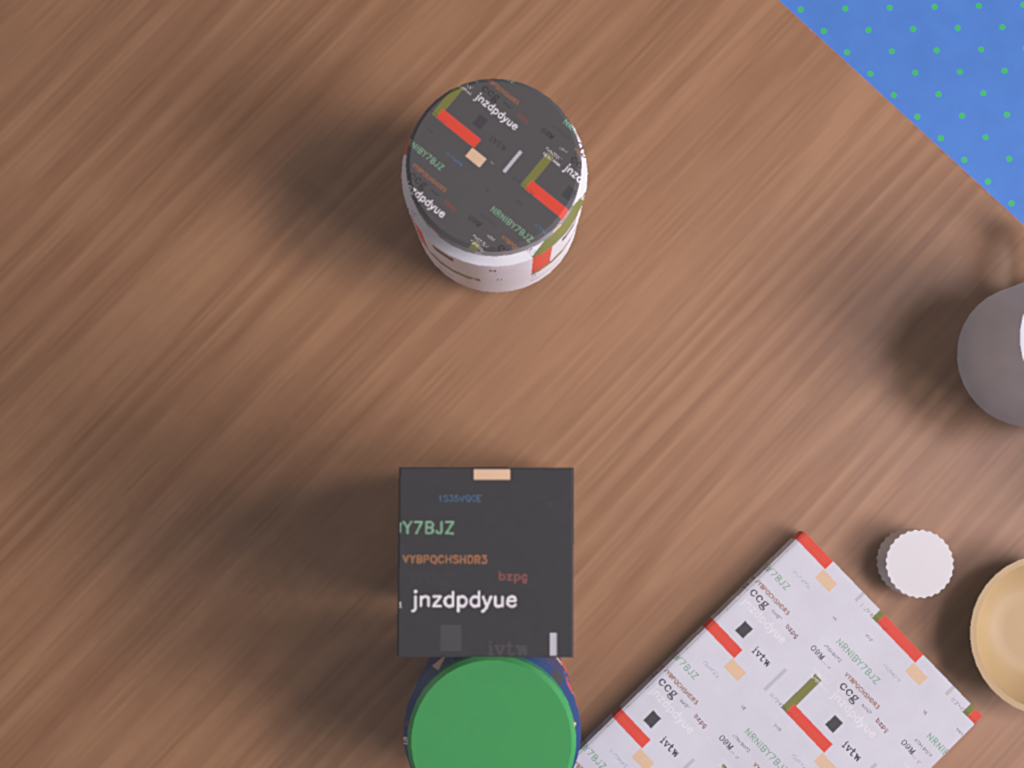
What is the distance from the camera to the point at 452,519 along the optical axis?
1.481ft

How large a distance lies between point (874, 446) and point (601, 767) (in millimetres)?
219

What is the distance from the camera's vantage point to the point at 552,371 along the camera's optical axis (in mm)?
653

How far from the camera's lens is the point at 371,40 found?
66.6cm

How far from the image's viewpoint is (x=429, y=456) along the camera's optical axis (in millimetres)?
650

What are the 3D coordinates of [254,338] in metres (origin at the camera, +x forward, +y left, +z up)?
(0.655, 0.137, 0.024)

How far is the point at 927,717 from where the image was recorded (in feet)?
2.062

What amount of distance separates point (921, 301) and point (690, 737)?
25.9 centimetres

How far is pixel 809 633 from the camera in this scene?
632 millimetres

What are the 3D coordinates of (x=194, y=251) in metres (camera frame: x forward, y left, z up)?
(0.658, 0.170, 0.071)

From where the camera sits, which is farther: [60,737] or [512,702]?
[60,737]

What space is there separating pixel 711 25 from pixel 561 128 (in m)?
0.163

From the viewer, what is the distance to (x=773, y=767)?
0.627 m

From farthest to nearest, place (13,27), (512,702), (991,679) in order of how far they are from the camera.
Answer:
(13,27), (991,679), (512,702)

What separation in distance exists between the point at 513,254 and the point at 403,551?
0.172 m

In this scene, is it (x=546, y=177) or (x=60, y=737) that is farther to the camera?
(x=60, y=737)

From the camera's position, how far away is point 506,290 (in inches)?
25.47
